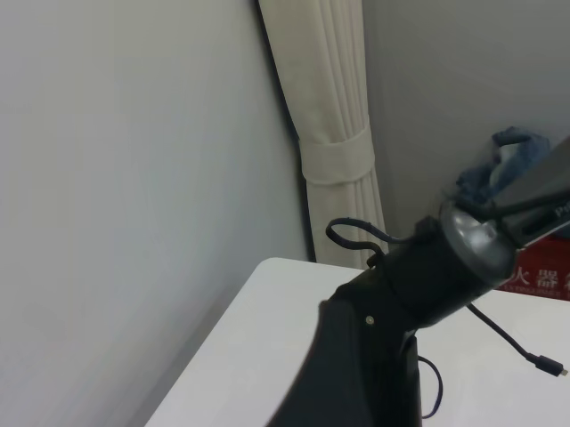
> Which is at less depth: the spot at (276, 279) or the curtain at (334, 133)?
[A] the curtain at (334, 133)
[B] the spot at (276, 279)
B
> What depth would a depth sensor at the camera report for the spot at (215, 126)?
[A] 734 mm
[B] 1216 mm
B
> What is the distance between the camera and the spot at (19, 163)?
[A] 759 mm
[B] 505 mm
A
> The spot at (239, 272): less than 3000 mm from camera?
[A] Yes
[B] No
A
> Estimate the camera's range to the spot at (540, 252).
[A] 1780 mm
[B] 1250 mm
A
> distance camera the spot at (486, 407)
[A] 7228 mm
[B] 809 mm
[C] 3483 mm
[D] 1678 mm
B
